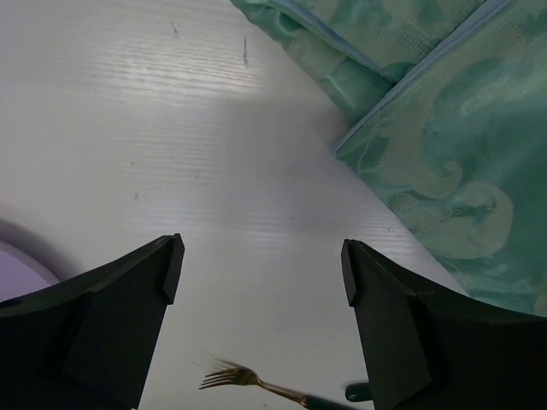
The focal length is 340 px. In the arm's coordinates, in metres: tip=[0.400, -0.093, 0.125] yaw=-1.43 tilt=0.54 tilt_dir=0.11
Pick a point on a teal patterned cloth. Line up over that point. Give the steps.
Teal patterned cloth: at (443, 94)
Where the gripper would land: (263, 183)
Error right in the image ~ 0.118 m
Error up in the image ~ 0.063 m
Image right, in the arm's axes = (cos(yaw), sin(yaw)) = (cos(-1.43), sin(-1.43)) = (0.140, -0.990)
Image up, in the arm's axes = (-sin(yaw), cos(yaw)) = (0.990, 0.140)
Move = error right * image right + error up * image up = 0.118 * (0.140, -0.990) + 0.063 * (0.990, 0.140) = (0.079, -0.108) m
Target = tip + move = (0.400, -0.093) + (0.079, -0.108) = (0.479, -0.201) m
Distance to move = sqrt(0.079**2 + (-0.108)**2) = 0.134 m
Lined up to begin with (within 0.02 m)? 0.134 >= 0.02, so no
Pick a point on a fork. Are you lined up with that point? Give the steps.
Fork: at (234, 375)
Where the gripper would land: (263, 183)
Error right in the image ~ -0.029 m
Error up in the image ~ -0.199 m
Image right, in the arm's axes = (cos(yaw), sin(yaw)) = (cos(-1.43), sin(-1.43)) = (0.140, -0.990)
Image up, in the arm's axes = (-sin(yaw), cos(yaw)) = (0.990, 0.140)
Move = error right * image right + error up * image up = -0.029 * (0.140, -0.990) + (-0.199) * (0.990, 0.140) = (-0.201, 0.001) m
Target = tip + move = (0.400, -0.093) + (-0.201, 0.001) = (0.199, -0.092) m
Distance to move = sqrt((-0.201)**2 + 0.001**2) = 0.201 m
Lined up (within 0.02 m)? 0.201 >= 0.02, so no
